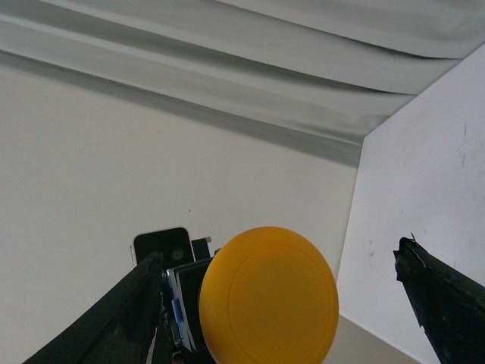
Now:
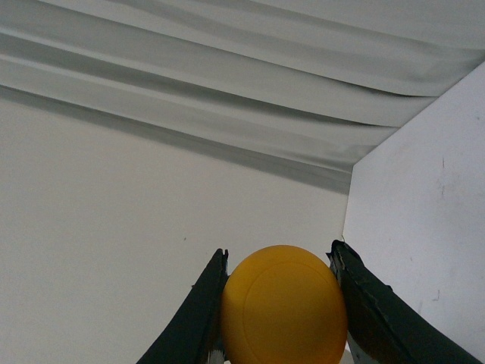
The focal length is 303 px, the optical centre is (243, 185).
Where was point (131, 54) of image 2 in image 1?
[130, 10]
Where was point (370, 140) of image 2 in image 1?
[384, 109]
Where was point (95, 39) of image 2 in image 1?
out of view
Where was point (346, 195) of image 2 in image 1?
[356, 168]
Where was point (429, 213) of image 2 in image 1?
[446, 184]
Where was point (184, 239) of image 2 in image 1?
[188, 211]
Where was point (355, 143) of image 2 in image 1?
[367, 113]
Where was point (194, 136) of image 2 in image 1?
[198, 105]
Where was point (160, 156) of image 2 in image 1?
[163, 126]
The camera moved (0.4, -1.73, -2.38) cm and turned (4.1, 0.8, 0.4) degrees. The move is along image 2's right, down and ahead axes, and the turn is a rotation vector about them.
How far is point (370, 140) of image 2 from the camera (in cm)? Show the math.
Same point in image 1: (384, 109)
Lens distortion: small
Without the rotation = (384, 109) rotated by (-4.1, -0.8, -0.4) degrees = (376, 131)
Disparity in y = 131 − 140 = -9 px, too small to triangulate
Depth by eye ≈ 68.8 cm
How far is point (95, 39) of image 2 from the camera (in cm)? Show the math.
Same point in image 1: out of view, so can't triangulate
Depth by eye ≈ 50.9 cm
